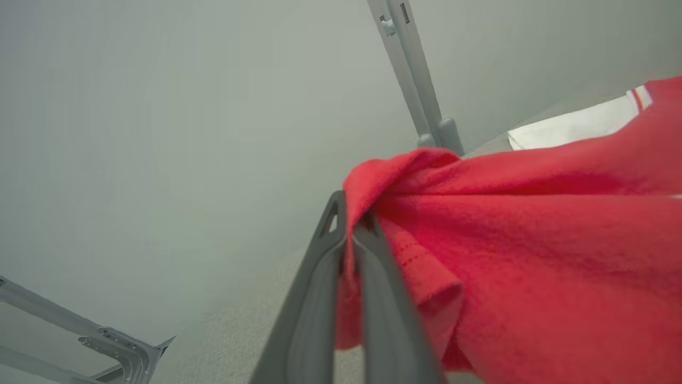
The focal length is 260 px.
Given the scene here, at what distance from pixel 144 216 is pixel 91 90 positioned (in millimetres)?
264

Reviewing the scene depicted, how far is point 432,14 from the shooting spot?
48.8 cm

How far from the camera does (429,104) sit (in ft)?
1.899

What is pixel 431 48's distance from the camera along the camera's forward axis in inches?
20.46

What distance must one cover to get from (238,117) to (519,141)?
454 millimetres

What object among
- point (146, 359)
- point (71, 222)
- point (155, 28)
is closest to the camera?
point (155, 28)

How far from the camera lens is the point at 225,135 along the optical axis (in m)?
0.508

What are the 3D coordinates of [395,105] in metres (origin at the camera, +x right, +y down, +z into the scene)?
(0.118, -0.165, 0.551)

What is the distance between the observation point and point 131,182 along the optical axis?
51.2 cm

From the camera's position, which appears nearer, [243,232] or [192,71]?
[192,71]

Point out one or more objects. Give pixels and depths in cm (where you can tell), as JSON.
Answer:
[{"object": "jersey", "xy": [533, 250]}, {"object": "grey metal post", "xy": [410, 74], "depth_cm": 53.4}]

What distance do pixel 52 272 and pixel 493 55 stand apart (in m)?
1.113

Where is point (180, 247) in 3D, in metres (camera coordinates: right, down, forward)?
(-0.379, 0.152, 0.611)

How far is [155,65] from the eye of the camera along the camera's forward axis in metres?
0.427

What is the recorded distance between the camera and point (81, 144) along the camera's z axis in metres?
0.458

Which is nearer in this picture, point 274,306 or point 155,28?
point 274,306

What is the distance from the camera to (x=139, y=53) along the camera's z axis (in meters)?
0.414

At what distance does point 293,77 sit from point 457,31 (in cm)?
34.1
